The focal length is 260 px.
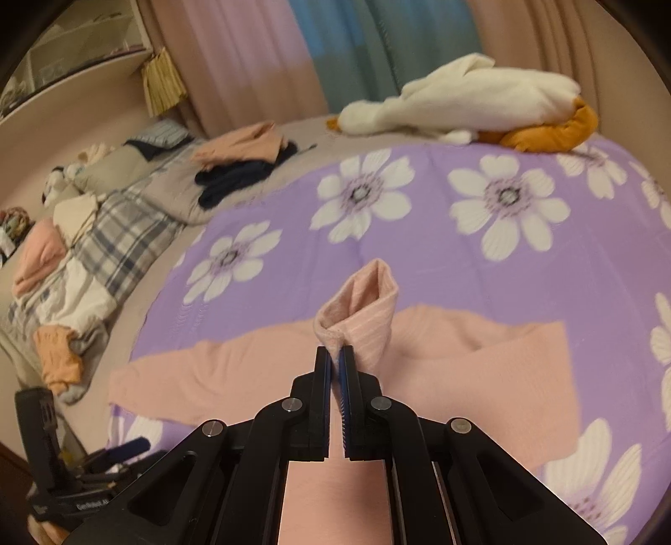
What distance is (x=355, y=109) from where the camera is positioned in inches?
28.02

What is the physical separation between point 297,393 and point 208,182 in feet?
2.57

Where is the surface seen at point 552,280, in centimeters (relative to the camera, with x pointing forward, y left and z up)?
(25.6, -29.2, 1.0)

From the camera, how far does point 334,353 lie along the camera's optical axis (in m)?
0.11

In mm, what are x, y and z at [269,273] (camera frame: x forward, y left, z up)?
(466, 121, 27)

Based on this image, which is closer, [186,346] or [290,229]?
[186,346]

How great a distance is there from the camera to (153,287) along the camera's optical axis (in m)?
0.60

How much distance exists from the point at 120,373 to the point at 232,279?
0.34 m

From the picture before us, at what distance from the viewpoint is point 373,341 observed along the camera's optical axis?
0.12 metres

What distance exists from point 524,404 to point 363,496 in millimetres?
174

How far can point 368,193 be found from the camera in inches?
19.91

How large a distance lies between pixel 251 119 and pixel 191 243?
979mm

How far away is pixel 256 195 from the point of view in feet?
2.20

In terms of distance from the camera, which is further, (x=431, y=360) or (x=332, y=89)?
(x=332, y=89)

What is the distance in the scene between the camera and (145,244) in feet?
2.24

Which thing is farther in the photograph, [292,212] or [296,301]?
[292,212]

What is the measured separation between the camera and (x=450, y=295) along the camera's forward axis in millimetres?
312
